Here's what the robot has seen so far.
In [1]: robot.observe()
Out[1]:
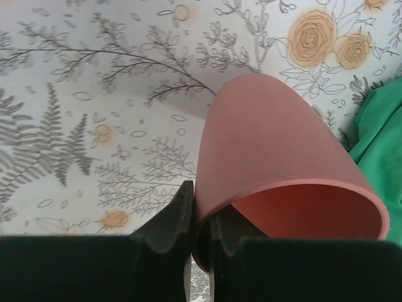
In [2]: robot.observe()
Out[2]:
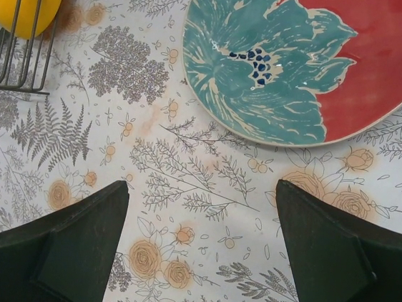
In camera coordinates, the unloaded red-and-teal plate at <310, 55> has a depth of 23.6 centimetres.
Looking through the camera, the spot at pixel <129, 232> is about 30.6 centimetres away.
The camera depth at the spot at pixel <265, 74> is 25.1 centimetres.
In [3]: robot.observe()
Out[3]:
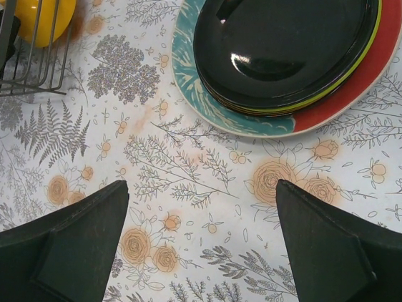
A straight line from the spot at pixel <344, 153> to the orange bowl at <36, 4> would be 39.8 centimetres long.
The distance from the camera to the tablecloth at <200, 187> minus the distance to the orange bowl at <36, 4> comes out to -5.7 centimetres.
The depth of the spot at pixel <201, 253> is 28.4 centimetres.
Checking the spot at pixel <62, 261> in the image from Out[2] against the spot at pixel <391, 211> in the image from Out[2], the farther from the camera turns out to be the spot at pixel <391, 211> in the image from Out[2].
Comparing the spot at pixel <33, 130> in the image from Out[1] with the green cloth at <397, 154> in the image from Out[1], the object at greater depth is the green cloth at <397, 154> in the image from Out[1].
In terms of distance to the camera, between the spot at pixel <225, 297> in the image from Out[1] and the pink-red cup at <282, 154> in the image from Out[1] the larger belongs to the pink-red cup at <282, 154> in the image from Out[1].
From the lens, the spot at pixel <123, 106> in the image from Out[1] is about 19.1 centimetres away.
